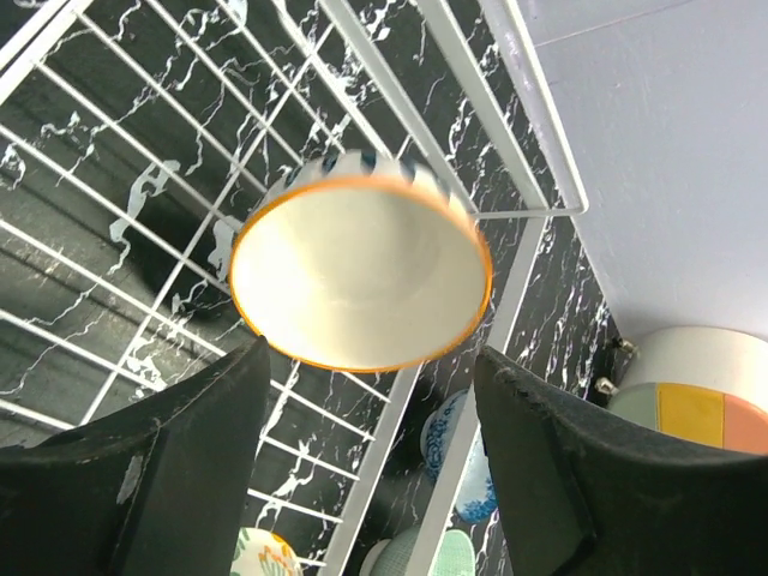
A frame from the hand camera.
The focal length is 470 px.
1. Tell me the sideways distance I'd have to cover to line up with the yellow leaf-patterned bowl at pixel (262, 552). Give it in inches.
2.1 left
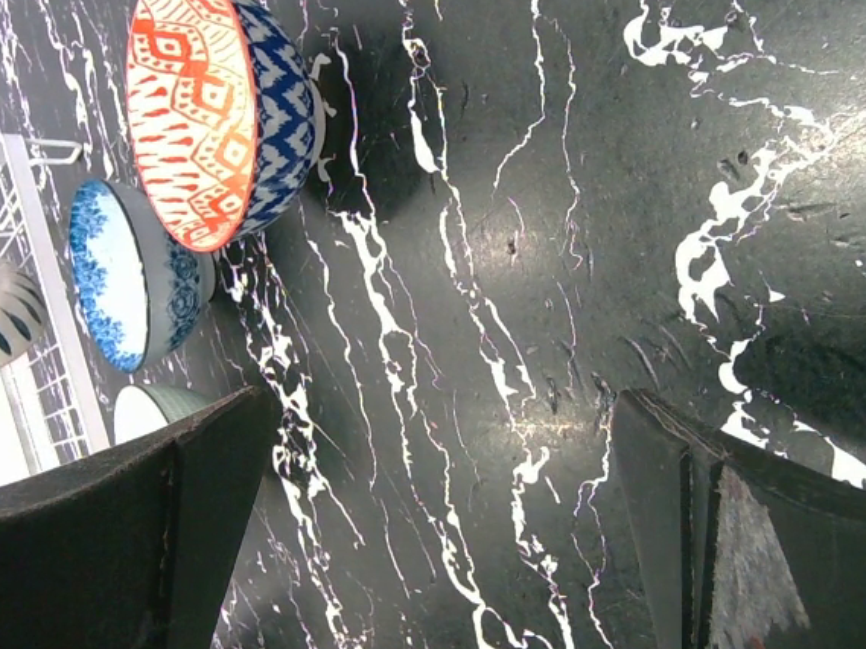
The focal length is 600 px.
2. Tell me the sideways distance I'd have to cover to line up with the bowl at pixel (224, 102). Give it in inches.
4.5 left
